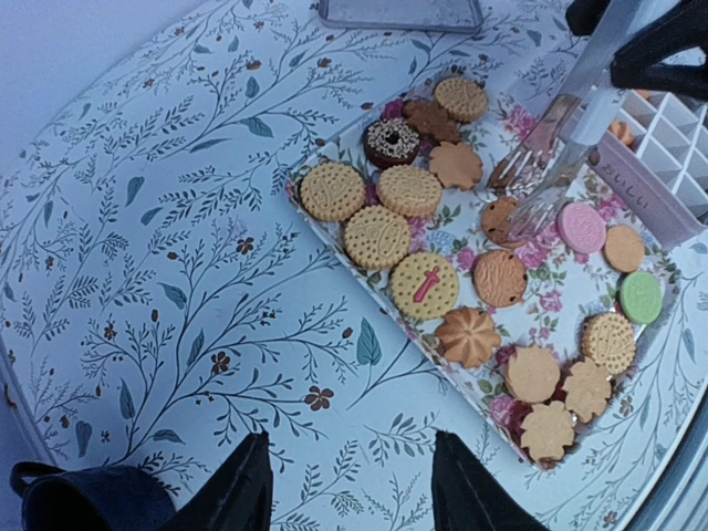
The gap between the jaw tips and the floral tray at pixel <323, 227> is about 20.2 centimetres.
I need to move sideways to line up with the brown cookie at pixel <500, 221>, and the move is 11.1 centimetres to the right.
